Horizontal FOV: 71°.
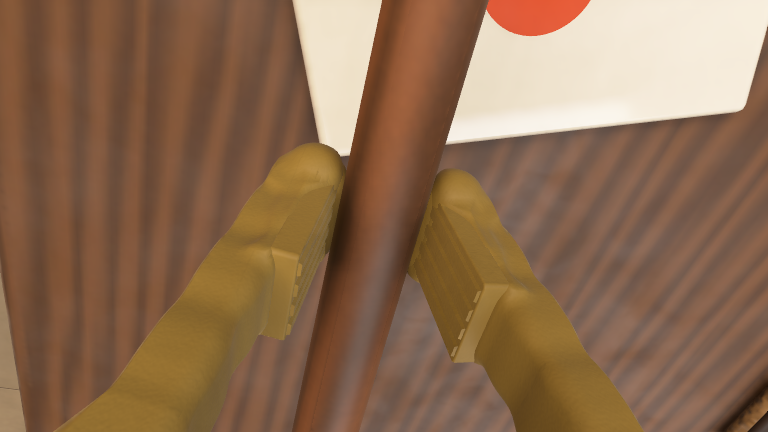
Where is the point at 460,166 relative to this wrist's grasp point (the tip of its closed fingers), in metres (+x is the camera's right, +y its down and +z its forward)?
(0.037, -0.020, 0.108)

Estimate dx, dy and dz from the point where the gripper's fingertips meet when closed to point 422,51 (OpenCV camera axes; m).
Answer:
(0.009, -0.028, -0.037)

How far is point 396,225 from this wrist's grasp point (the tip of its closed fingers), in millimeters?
19

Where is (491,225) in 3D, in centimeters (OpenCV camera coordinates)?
(2.4, 0.2, 12.1)

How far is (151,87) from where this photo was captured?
0.219 metres

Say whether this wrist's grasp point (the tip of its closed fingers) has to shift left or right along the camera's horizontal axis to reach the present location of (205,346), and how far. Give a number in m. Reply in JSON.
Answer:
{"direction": "left", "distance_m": 0.023}

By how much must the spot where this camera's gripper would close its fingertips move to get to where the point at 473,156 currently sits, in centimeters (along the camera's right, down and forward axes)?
(4.2, -2.5, 10.5)

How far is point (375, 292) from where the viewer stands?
0.127 meters

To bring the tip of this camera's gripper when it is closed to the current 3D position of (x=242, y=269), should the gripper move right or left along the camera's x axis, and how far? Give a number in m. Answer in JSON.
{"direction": "left", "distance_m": 0.022}

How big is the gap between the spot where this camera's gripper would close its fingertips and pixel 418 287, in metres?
0.153

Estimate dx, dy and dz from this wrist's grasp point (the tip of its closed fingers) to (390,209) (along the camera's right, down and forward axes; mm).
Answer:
(3, 1, -20)

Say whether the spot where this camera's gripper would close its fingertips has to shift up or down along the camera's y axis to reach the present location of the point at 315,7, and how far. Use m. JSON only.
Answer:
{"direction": "up", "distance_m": 0.074}

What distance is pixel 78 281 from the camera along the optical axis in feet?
0.892

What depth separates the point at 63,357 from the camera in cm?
30.1

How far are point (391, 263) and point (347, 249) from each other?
0.011 meters

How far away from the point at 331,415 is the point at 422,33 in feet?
0.337

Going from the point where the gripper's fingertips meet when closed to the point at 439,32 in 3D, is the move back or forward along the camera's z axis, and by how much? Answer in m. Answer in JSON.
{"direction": "back", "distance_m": 0.038}

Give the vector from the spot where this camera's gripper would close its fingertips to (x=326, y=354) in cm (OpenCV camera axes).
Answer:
(-1.3, 3.8, 0.2)

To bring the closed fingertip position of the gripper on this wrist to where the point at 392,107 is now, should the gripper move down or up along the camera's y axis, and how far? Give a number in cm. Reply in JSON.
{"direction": "up", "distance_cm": 1.9}
